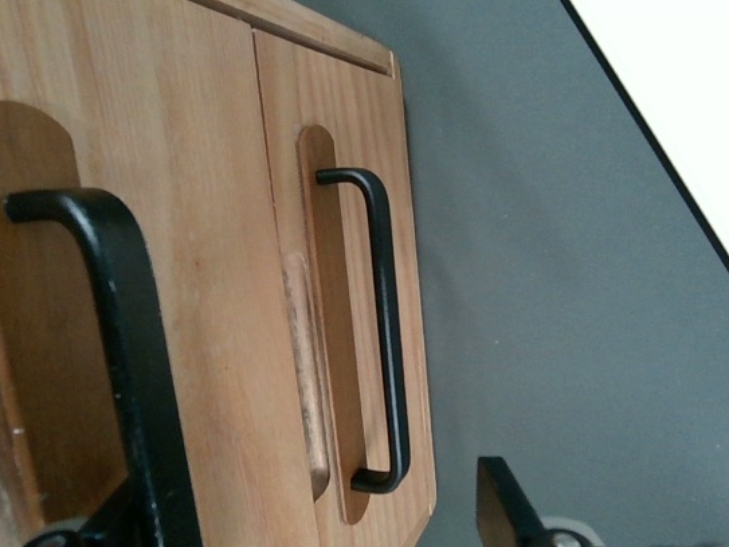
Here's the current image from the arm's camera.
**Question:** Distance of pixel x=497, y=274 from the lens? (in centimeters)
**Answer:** ~35.9 cm

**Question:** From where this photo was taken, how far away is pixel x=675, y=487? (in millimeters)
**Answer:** ~334 mm

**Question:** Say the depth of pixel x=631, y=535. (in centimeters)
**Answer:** ~35.2 cm

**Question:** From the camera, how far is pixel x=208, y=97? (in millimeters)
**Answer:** ~187 mm

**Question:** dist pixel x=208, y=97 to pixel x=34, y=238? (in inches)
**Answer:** ~3.4 in

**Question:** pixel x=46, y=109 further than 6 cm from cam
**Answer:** yes

